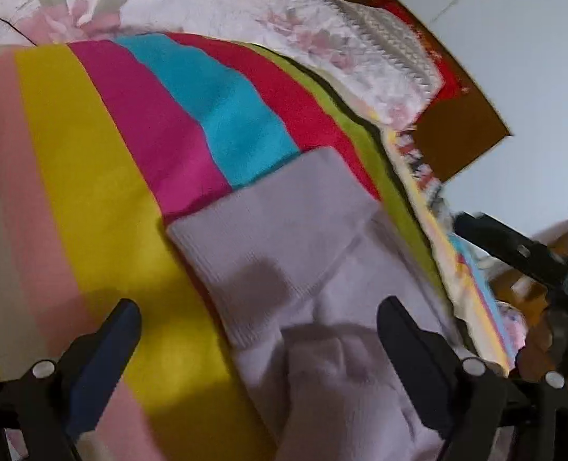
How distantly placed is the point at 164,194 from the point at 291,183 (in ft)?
0.24

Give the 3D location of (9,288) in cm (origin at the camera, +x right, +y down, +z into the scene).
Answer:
(-10.6, 2.5, 9.1)

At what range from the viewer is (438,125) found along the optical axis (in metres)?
1.36

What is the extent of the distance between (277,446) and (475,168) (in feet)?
5.28

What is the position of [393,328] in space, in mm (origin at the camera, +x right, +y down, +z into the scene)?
(37, 33, 101)

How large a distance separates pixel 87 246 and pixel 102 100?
9.4 centimetres

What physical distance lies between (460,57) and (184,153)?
1577mm

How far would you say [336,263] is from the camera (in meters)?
0.18

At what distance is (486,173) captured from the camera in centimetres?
134.3

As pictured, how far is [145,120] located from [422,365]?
170 mm

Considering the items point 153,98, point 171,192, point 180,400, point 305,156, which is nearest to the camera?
point 180,400

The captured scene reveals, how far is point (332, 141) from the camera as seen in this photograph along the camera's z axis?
247mm

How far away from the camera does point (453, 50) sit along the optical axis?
1208mm

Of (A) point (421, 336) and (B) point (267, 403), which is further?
(B) point (267, 403)

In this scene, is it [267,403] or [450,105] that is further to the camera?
[450,105]

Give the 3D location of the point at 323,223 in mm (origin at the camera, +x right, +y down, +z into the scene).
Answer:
(23, -4, 185)

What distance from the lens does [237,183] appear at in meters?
0.17

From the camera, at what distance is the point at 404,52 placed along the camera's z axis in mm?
1008

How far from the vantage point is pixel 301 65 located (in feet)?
1.16

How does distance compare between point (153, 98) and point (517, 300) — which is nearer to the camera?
point (153, 98)

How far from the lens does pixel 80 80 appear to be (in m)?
0.15

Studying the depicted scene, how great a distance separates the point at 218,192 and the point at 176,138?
1.52 inches

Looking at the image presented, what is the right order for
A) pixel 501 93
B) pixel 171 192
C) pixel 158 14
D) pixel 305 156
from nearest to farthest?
pixel 171 192
pixel 305 156
pixel 158 14
pixel 501 93
